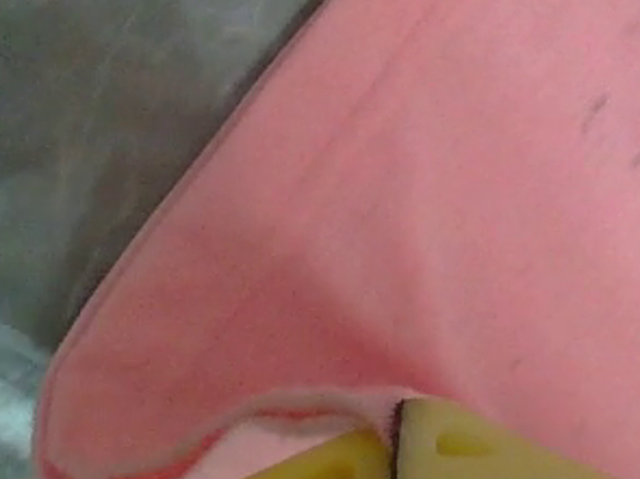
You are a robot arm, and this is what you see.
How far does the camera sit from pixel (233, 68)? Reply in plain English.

I'd say 5.9 inches.

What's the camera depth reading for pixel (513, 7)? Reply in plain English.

Its depth is about 6.4 inches.

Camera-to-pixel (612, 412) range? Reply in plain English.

8.7 inches, roughly.

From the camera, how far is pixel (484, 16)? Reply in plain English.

About 6.3 inches.

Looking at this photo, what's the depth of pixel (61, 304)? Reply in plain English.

Approximately 6.3 inches.

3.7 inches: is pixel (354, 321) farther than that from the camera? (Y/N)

Y

